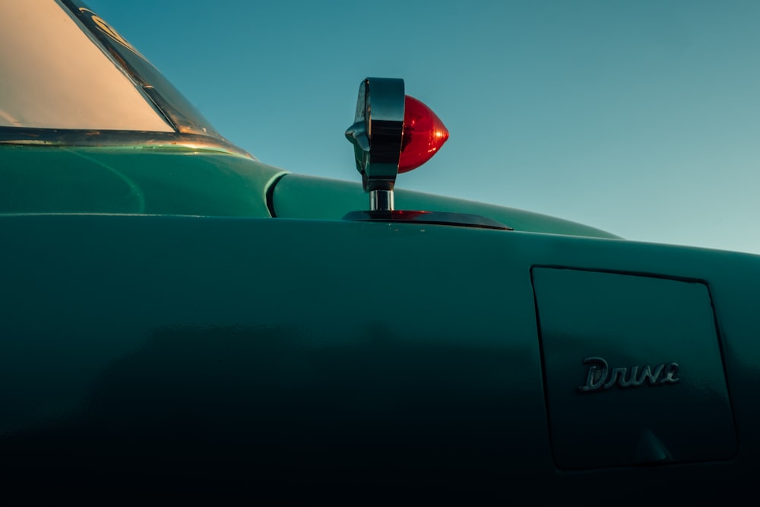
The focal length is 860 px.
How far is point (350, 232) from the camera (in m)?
0.928
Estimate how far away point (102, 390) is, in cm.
82.0
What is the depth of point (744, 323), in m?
0.928
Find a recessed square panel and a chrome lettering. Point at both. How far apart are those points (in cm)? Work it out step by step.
Recessed square panel: at (631, 369), depth ~ 87.4 cm
Chrome lettering: at (622, 378), depth ~ 87.0 cm
Offset in the image plane ~ 1.2 cm
Depth offset = 87.4 - 87.0 = 0.4 cm
Distance = sqrt(offset in the image plane**2 + depth offset**2) = sqrt(1.2**2 + 0.4**2) = 1.3 cm
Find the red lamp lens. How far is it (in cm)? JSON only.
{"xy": [419, 134], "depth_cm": 104.0}
